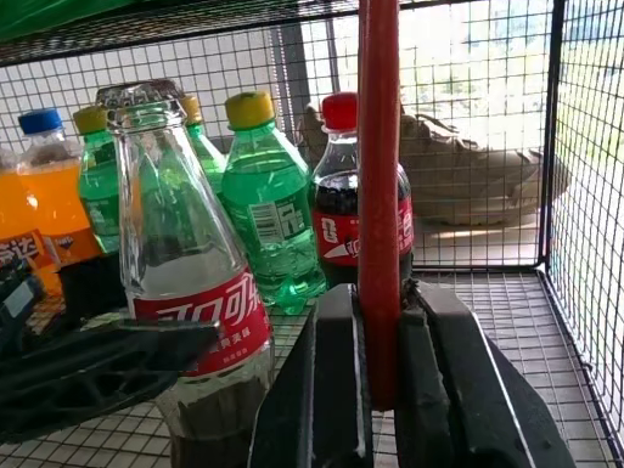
How far does pixel (459, 159) lie from the point of view of this shot?
(A) 46.7 centimetres
(B) 89.8 centimetres
Answer: A
Compute the depth of pixel (473, 197) in camera coordinates.
(A) 23.3 centimetres
(B) 192.9 centimetres
(C) 47.1 centimetres
(D) 95.3 centimetres
Answer: C
Which lies at a shorter distance from the camera: pixel (275, 243) or pixel (257, 343)?
(A) pixel (257, 343)
(B) pixel (275, 243)
Answer: A
Check whether pixel (155, 285) lies at a greater depth than pixel (281, 179).
(A) No
(B) Yes
Answer: A
